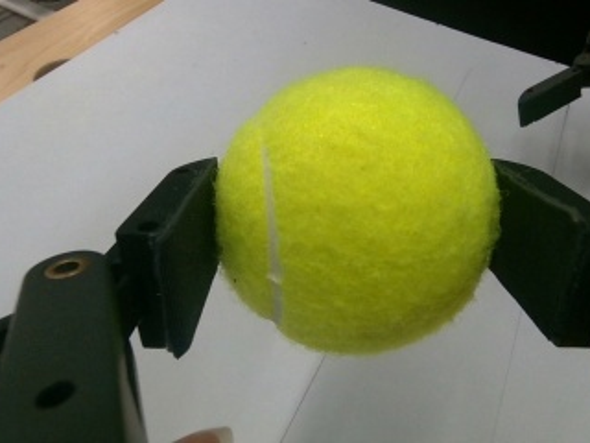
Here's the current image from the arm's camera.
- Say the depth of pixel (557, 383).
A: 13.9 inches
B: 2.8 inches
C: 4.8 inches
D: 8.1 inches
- D
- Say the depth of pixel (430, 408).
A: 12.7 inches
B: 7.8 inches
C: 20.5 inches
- B
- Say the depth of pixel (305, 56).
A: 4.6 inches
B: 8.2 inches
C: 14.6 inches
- C
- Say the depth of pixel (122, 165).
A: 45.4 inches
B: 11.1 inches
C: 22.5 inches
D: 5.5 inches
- B
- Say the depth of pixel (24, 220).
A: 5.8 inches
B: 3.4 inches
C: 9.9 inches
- C
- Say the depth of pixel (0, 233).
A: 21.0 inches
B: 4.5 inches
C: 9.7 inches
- C
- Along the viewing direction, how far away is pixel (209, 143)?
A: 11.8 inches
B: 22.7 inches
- A
